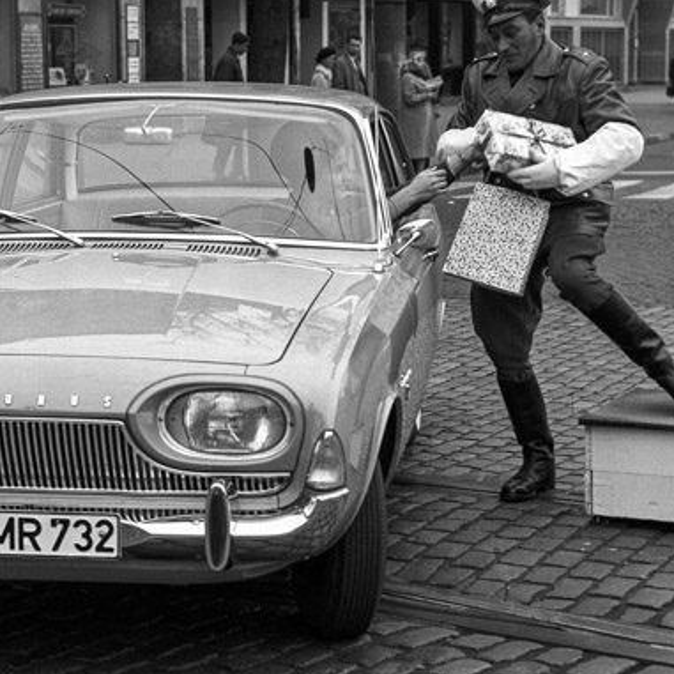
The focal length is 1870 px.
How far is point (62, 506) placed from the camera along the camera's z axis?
4.77m

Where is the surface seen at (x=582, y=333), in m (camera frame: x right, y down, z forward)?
(1.50, -0.02, 11.52)

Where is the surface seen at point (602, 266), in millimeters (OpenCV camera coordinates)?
(2123, -568, 15096)

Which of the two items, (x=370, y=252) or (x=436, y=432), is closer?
(x=370, y=252)

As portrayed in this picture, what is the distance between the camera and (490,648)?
17.6 feet

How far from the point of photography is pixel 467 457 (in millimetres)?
7929

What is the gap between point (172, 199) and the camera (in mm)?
6224

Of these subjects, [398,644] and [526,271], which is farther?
[526,271]

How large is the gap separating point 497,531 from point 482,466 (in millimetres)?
1093

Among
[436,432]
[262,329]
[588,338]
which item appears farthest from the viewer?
[588,338]

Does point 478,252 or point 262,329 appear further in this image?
point 478,252

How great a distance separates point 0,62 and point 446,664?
26.3 m

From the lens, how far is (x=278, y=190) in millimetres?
6263

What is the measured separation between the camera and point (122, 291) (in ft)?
17.6

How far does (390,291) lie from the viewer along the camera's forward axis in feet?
19.4

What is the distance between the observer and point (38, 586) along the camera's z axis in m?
5.89

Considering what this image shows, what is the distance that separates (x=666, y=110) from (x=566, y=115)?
4515 cm

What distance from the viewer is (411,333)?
6.30 meters

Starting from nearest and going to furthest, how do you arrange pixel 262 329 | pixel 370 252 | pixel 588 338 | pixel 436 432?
1. pixel 262 329
2. pixel 370 252
3. pixel 436 432
4. pixel 588 338

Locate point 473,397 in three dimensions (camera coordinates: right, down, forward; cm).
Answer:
(68, 30, 941)

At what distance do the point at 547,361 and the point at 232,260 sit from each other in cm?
490

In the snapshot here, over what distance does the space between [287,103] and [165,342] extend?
1.88 meters

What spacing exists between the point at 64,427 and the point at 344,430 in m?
0.72
